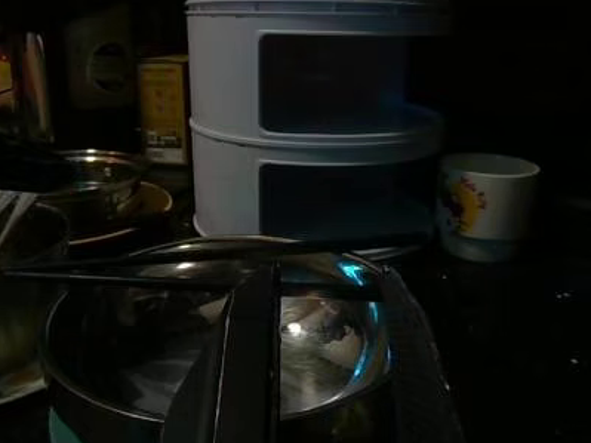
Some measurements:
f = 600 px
In this picture, how far from the camera is the spot at column 449, row 251? Tell me briefly.
Its depth is about 53.6 centimetres.

How much distance lies between the spot at column 185, row 285 and the spot at column 138, row 220, point to point? Tell me briefly.
The distance is about 27.7 centimetres.

The spot at column 416, row 137 closer than the spot at column 8, row 148? (Y/N)
N

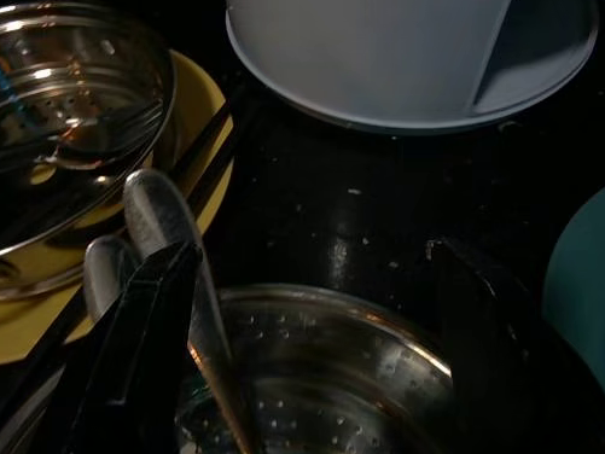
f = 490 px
In this picture, how far from the camera is the spot at column 448, row 185? Tell me briefly.
Its depth is about 26.0 centimetres.

How much distance lies between the spot at column 262, row 294 and the spot at column 426, row 205, point to point? Tell me briefly.
The distance is about 10.3 centimetres.

The spot at column 426, row 205 closer than the spot at column 314, row 359? (Y/N)
N

